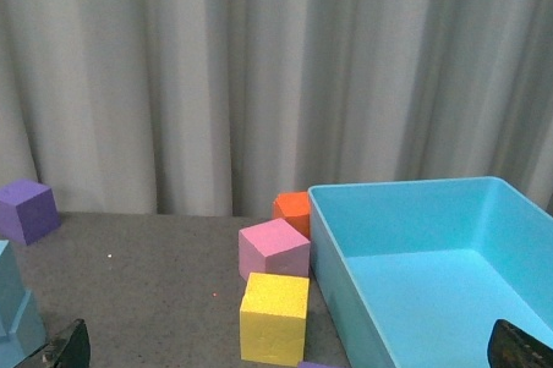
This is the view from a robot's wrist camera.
Distance between end-effector fingertips and the yellow cube seen at (x=275, y=300) (inches)? Round it. Write numbers in words.
thirteen inches

If we only count the gripper's forward direction, how far is the pink cube seen at (x=272, y=247) from the fingertips (inches)? Round it. Write numbers in words.
fourteen inches

